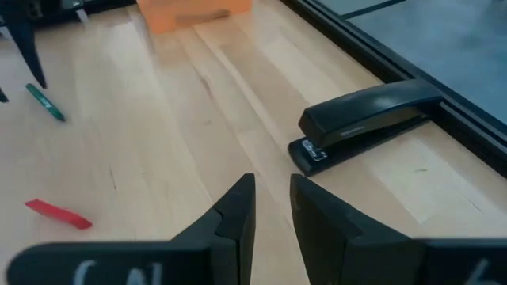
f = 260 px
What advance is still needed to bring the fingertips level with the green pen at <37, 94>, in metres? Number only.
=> 0.203
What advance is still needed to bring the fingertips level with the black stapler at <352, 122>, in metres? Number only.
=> 0.102
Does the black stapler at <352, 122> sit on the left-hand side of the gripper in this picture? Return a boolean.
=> false
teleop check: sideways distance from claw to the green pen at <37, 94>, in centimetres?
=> left by 26.4
